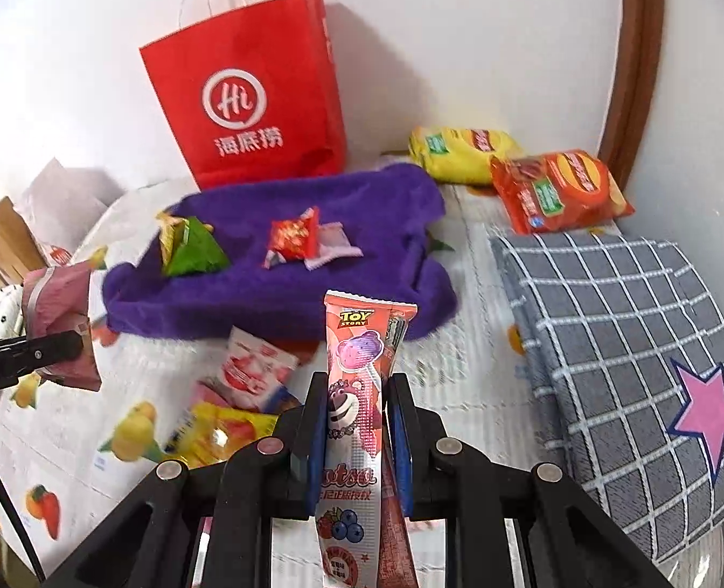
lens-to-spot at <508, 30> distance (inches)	13.0
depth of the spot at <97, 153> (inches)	19.2
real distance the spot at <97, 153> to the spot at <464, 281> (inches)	29.1
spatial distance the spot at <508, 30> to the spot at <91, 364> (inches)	23.9
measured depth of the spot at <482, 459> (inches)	2.8
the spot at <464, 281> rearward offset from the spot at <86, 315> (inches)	5.3
